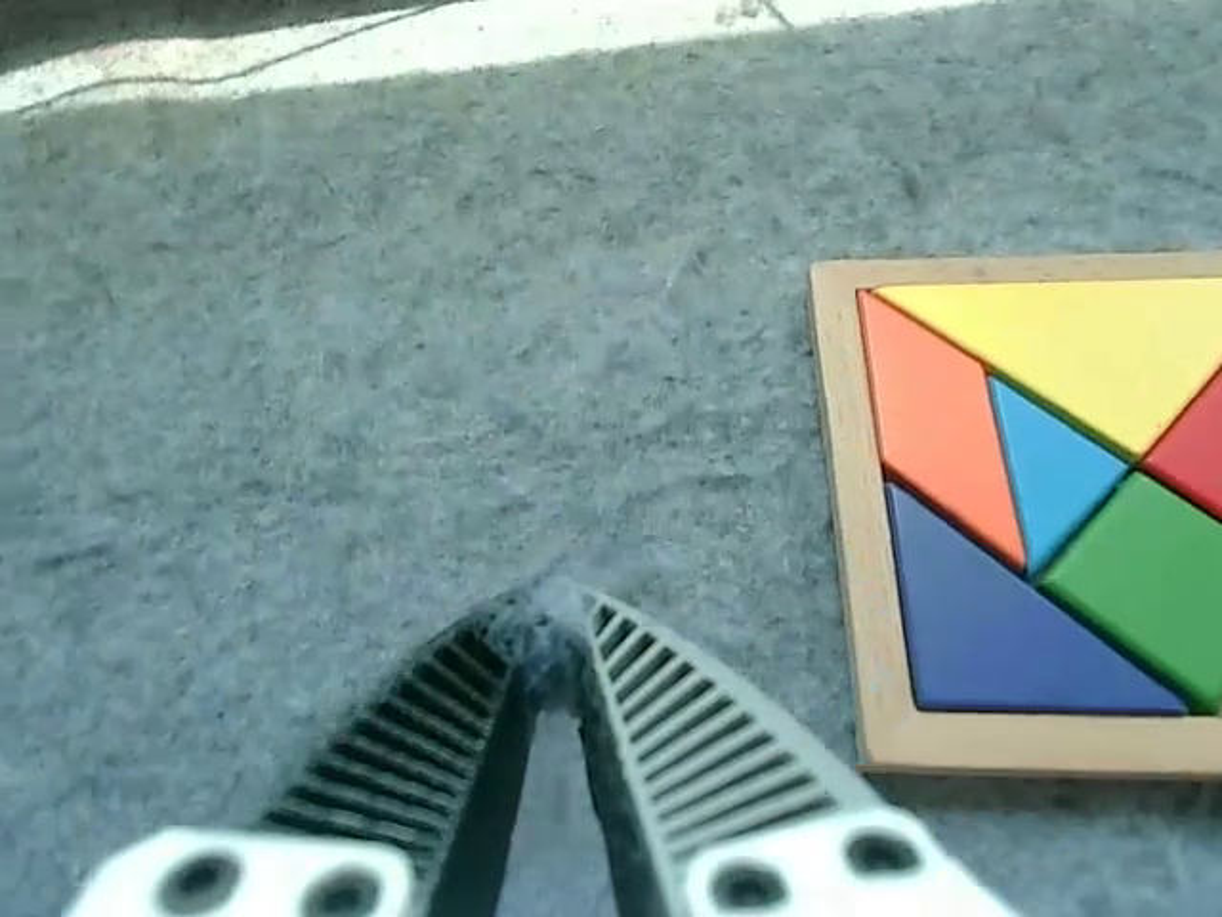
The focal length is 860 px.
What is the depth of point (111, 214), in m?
0.259
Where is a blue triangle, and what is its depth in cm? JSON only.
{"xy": [1062, 476], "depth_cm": 17.8}
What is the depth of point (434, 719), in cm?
9.8
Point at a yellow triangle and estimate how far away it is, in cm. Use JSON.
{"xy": [1117, 352], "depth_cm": 19.1}
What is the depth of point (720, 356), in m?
0.213
